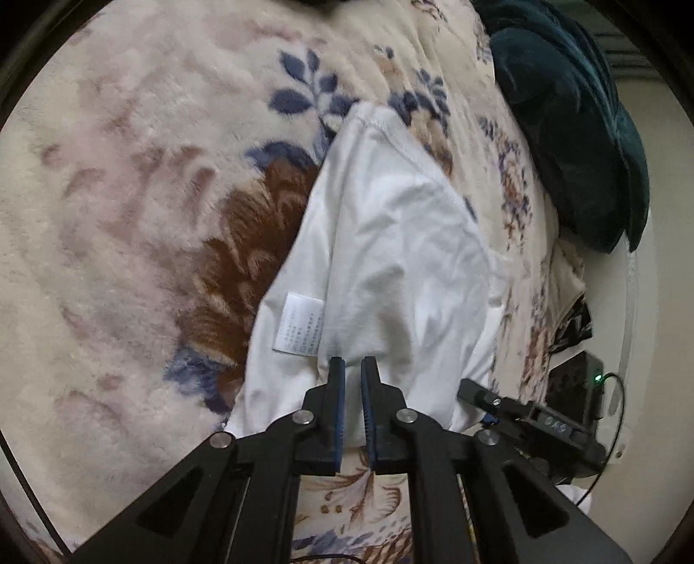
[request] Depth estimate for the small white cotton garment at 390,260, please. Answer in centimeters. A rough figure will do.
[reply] The camera is 13 cm from the small white cotton garment at 390,260.
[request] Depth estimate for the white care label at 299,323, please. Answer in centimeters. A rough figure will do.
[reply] The camera is 12 cm from the white care label at 299,323.
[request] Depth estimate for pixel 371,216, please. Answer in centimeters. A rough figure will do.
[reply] The camera is 12 cm from pixel 371,216.
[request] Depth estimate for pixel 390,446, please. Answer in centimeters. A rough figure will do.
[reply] The camera is 7 cm from pixel 390,446.
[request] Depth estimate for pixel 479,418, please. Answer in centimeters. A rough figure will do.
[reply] The camera is 20 cm from pixel 479,418.
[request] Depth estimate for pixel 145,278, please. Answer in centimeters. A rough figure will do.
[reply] The camera is 9 cm from pixel 145,278.
